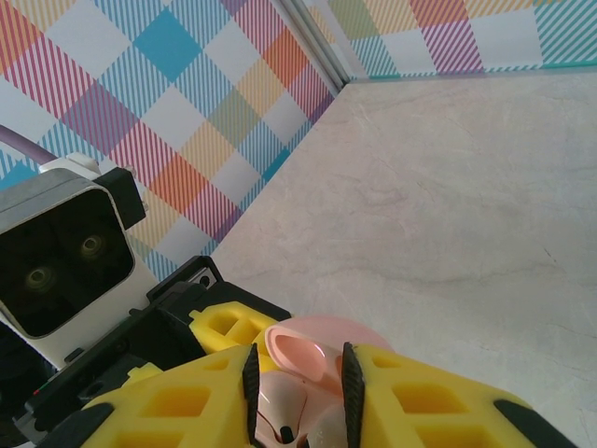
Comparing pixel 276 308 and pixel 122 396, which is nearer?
pixel 122 396

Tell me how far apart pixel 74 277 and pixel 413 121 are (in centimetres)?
58.1

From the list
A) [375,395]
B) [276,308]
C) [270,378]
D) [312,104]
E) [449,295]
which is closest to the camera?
[375,395]

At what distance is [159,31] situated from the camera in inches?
24.72

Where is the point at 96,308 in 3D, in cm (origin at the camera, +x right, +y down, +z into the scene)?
(-8.0, 3.4, 14.7)

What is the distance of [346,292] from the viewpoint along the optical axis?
0.479m

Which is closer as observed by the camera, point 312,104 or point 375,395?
point 375,395

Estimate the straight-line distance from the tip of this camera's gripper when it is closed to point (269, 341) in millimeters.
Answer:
26

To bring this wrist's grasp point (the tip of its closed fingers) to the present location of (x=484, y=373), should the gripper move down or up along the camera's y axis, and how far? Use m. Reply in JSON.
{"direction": "down", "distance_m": 0.101}

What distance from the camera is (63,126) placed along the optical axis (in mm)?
585

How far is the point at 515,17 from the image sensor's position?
1.614ft

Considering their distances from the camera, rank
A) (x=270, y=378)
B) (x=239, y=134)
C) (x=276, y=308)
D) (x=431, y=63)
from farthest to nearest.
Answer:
(x=239, y=134) > (x=431, y=63) > (x=276, y=308) > (x=270, y=378)

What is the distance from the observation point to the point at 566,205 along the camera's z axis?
378 millimetres

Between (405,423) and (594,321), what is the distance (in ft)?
1.151

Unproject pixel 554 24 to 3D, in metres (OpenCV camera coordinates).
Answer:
(0.336, -0.258, 0.468)

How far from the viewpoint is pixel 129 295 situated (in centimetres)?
15.8

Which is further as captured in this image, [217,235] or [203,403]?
[217,235]

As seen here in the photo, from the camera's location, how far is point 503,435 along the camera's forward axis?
0.053 meters

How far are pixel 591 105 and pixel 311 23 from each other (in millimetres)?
538

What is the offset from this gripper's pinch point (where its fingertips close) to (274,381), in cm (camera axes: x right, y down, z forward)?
(-0.7, 1.2, 1.8)

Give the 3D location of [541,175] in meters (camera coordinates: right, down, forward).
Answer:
(0.282, -0.057, 0.414)

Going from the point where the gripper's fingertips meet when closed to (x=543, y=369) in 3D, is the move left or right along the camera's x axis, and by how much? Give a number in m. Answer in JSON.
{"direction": "right", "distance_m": 0.212}

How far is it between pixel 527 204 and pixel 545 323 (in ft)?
0.451

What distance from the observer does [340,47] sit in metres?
0.772

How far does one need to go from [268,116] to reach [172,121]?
0.209 metres

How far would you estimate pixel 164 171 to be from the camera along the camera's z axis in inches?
27.36

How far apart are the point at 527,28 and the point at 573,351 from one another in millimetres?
425
